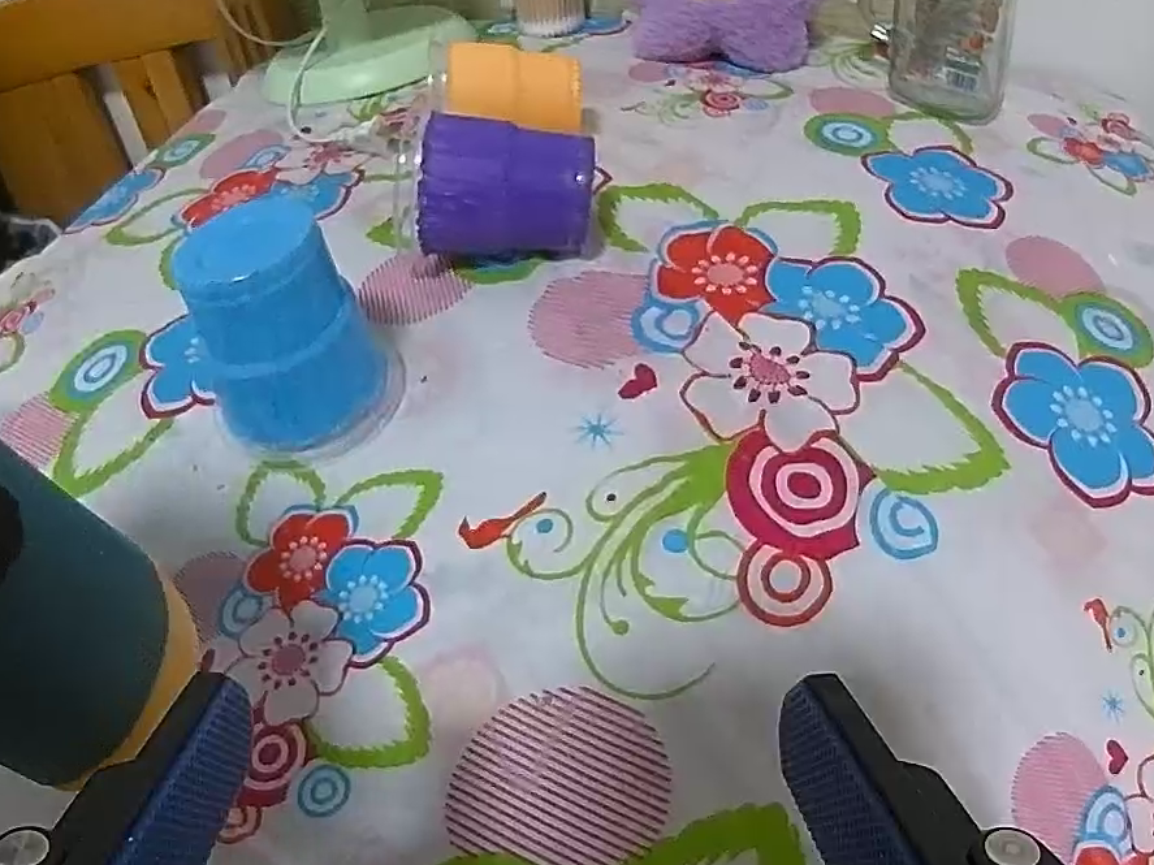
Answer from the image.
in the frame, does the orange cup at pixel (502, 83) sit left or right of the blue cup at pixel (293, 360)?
right
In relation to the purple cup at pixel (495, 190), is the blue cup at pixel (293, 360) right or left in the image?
left
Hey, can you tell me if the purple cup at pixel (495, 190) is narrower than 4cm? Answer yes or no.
No
